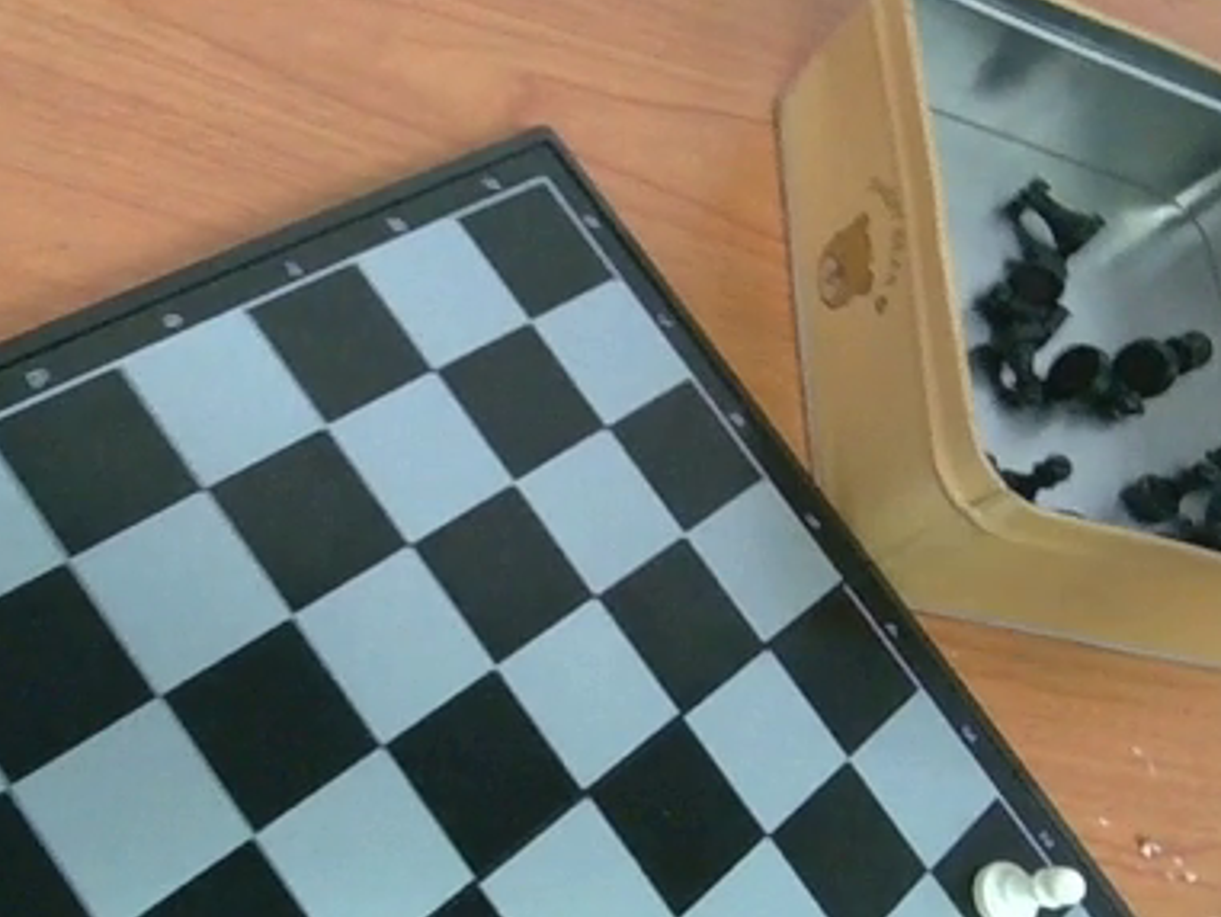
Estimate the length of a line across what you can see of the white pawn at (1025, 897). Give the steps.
Actual span ≈ 2.2 cm
Edges: (975, 897), (1081, 897)
Span in the image = 1081 - 975 = 106 px
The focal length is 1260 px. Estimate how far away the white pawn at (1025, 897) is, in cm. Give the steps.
Depth = focal length * actual span / span in the image = 1260 * 2.2 / 106 = 26.2 cm
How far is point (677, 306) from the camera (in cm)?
32.3
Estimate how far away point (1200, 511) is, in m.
0.390
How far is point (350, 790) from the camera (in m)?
0.243
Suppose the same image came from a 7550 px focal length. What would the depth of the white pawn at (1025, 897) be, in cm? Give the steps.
Depth = focal length * actual span / span in the image = 7550 * 2.2 / 106 = 156.7 cm
